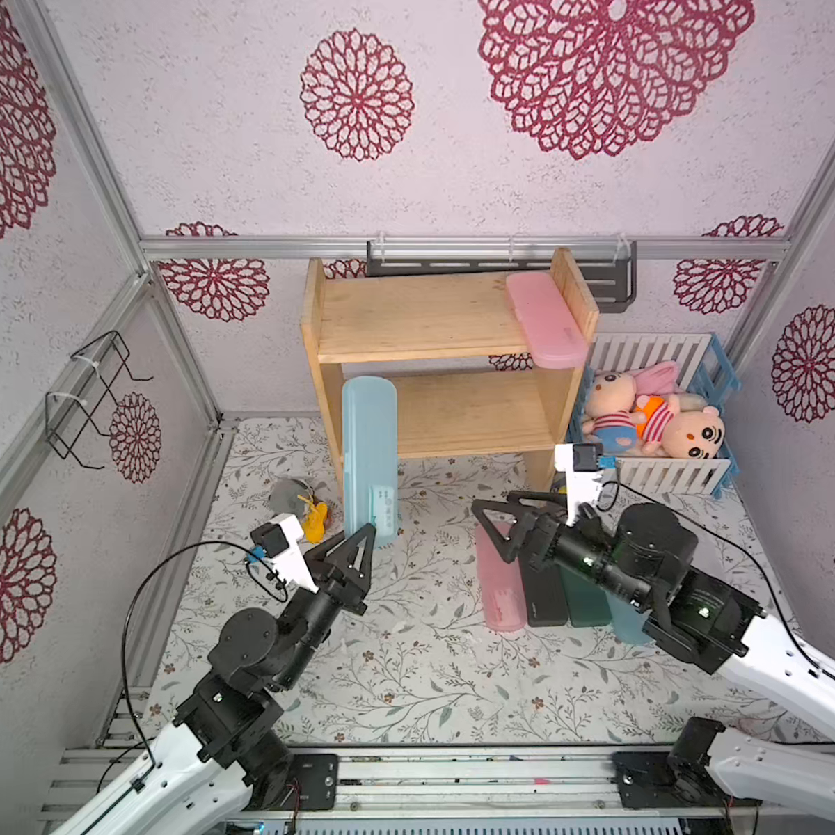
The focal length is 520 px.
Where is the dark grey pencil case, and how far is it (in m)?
(545, 583), 0.943 m
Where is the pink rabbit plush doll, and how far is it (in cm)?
(613, 396), 107.0 cm
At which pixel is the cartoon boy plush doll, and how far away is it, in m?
(663, 426), 1.054 m
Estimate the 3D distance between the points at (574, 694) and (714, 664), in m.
0.386
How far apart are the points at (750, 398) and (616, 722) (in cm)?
75.2
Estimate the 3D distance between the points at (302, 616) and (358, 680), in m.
0.327
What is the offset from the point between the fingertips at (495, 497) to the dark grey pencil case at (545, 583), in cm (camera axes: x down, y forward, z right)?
17.6, 30.3, 12.6
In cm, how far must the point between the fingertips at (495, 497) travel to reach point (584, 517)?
10.9
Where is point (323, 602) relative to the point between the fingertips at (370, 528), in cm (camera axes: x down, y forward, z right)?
7.6, -6.7, -4.6
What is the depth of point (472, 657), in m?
0.875
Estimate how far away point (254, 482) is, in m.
1.119
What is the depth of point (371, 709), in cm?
82.5
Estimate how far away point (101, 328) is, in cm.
85.7
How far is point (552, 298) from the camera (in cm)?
78.2
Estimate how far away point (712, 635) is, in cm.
47.8
